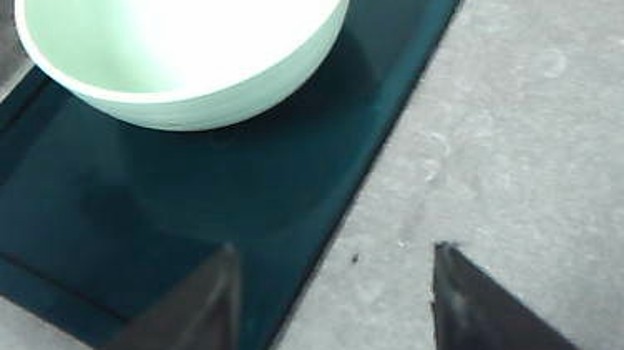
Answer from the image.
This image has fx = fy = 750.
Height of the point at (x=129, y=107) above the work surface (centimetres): 5.7
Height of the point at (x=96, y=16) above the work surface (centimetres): 3.3
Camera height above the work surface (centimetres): 26.0
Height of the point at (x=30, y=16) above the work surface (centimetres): 6.1
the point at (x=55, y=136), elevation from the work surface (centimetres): 0.0
